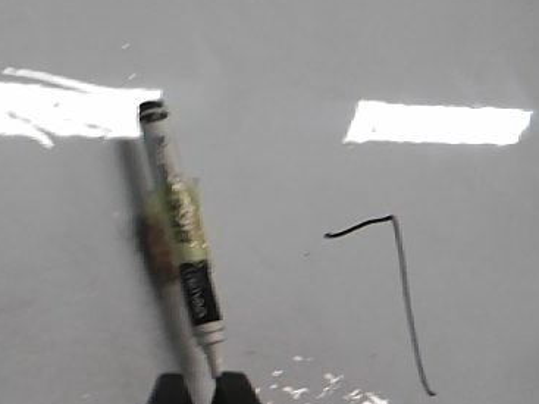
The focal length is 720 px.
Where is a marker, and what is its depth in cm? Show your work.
Position in the image: (176, 194)
Edge pixels: (168, 242), (202, 234)
Size in the image = sqrt((202 - 168)**2 + (242 - 234)**2) = 35 px
Physical size ~ 1.5 cm
Depth = focal length * physical size / size in the image = 720 * 1.5 / 35 = 30.9 cm
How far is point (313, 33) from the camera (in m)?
0.431
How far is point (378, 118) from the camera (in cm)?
43.3
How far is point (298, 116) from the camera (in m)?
0.399
